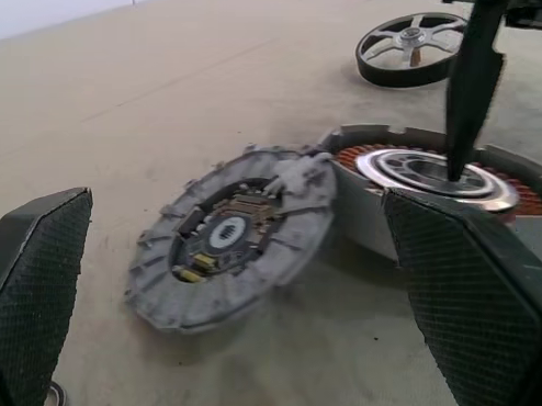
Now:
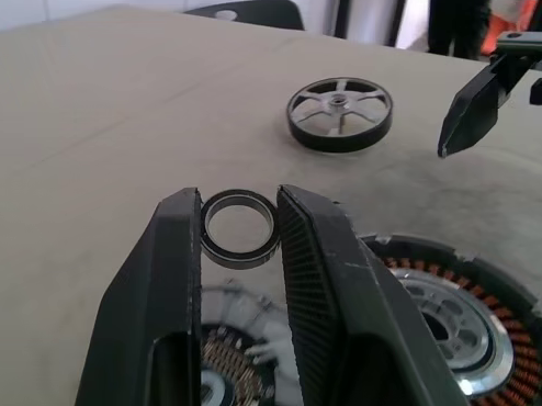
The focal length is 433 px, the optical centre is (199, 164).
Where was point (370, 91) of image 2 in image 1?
[448, 23]
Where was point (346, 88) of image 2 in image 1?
[421, 23]
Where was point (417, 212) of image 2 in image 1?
[495, 134]
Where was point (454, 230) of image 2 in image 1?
[539, 150]
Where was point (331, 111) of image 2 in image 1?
[404, 45]
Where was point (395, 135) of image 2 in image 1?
hidden
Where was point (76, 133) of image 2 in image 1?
[148, 86]
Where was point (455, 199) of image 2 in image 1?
out of view
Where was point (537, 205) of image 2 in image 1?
out of view
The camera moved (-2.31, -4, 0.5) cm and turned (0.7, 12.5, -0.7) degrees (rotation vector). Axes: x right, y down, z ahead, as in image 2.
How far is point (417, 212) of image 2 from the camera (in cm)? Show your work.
Match in image 1: (495, 134)
Lens distortion: small
With the camera's turn undone = (495, 134) rotated by (-0.7, -12.5, 0.7) degrees = (373, 145)
Disparity in y = 145 - 212 = -67 px
Pixels from centre = 145 - 164 = -19 px
Depth = (focal length * move down - pixels from centre * move ahead) / disparity = (433 * (-4) - (-19) * 0.5) / (-67) = (-1732 - (-9.5)) / (-67) = -1722.5 / (-67) = 25.7 cm
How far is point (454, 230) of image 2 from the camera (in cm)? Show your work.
Match in image 1: (539, 150)
Lens distortion: too large to triangulate
Depth: about 24.0 cm
